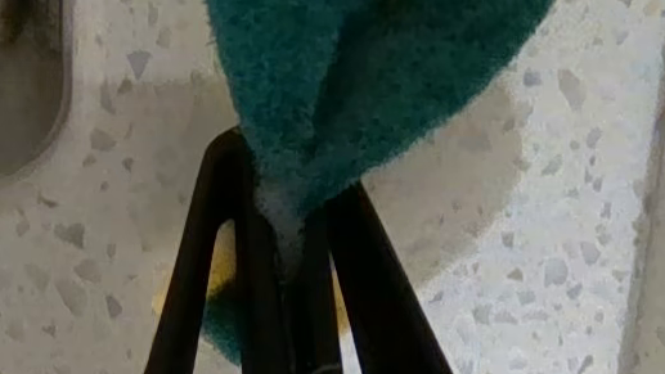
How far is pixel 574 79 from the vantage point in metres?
0.150

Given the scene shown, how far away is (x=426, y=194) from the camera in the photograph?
0.473 ft

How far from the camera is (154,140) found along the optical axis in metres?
0.127

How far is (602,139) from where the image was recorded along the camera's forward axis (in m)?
0.153

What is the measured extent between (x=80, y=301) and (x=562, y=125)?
0.087 m

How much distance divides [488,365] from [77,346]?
7.3 centimetres

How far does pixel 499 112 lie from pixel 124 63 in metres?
0.064

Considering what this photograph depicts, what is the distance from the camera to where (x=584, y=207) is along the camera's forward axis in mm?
155

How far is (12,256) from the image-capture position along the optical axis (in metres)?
0.121

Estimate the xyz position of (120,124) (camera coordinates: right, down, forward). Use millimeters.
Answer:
(-33, -10, 124)

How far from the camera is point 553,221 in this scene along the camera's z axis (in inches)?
6.05

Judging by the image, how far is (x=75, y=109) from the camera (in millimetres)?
122

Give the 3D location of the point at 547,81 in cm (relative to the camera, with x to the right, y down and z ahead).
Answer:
(3.5, -1.8, 14.8)

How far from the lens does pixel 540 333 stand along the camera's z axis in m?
0.157

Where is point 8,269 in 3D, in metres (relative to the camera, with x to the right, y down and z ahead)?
(-0.050, 0.013, 0.121)
